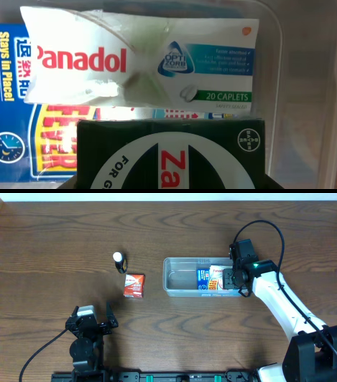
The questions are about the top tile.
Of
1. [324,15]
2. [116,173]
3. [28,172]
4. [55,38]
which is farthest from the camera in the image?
[324,15]

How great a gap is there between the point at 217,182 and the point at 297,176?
0.159m

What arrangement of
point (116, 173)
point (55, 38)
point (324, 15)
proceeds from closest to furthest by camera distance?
point (116, 173)
point (55, 38)
point (324, 15)

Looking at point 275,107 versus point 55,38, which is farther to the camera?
point 275,107

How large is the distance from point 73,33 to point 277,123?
0.161 metres

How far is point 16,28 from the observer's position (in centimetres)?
14.4

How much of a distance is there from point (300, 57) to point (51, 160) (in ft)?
0.646

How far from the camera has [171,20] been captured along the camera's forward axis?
4.82 inches

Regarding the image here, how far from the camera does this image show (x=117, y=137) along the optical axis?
7.3 cm

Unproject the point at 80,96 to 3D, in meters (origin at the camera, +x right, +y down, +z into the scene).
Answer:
(-0.047, 0.001, 0.124)

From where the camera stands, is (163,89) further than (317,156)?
No

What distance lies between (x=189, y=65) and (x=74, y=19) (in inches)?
2.48

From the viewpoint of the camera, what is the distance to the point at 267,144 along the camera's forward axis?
187 mm

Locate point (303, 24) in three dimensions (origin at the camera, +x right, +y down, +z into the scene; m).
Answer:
(0.104, -0.055, 0.179)

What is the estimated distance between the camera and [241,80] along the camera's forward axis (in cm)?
12.7

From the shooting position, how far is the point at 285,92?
0.602ft

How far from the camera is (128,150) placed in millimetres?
72

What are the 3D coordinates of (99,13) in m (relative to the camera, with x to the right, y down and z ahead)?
(-0.035, -0.041, 0.120)

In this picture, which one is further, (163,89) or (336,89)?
(336,89)

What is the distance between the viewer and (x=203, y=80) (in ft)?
0.409

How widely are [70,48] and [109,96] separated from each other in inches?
1.23

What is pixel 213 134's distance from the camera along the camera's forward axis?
0.073 meters

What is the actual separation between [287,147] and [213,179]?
147 millimetres
